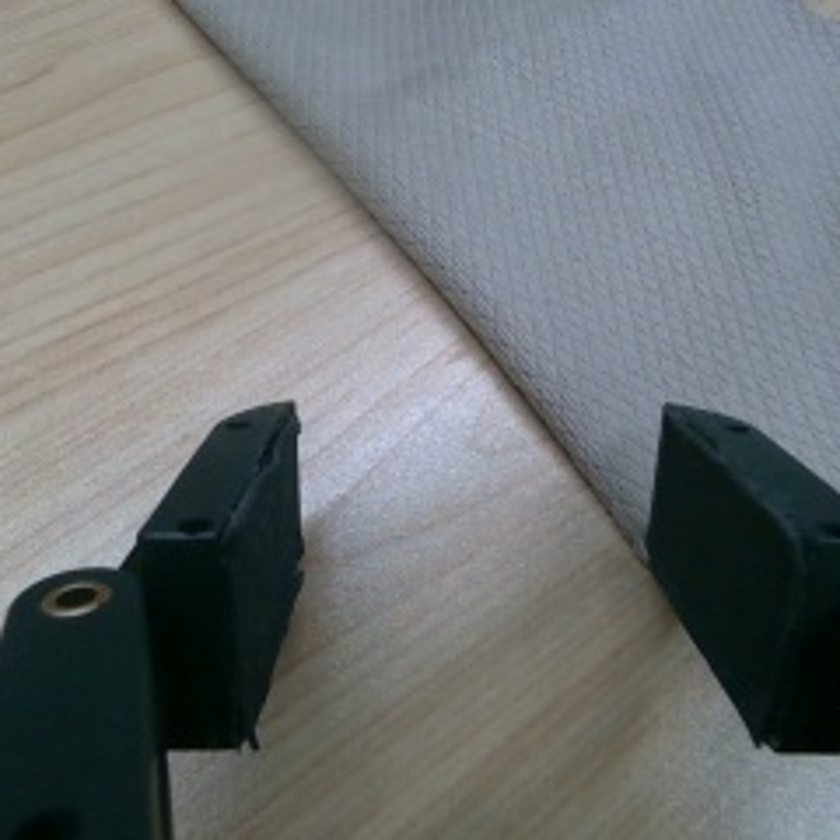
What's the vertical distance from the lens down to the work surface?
103 mm
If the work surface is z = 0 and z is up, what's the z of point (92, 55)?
0 mm
